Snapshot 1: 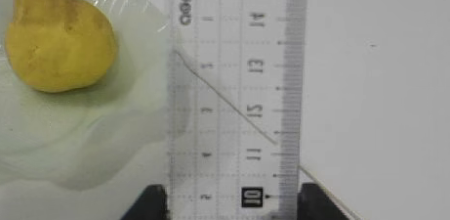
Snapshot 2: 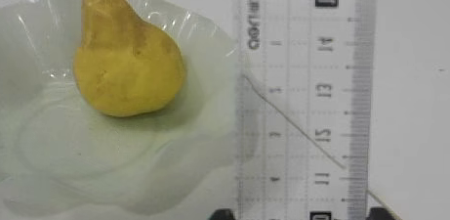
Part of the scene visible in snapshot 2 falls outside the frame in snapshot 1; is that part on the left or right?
left
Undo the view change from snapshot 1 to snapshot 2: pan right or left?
right
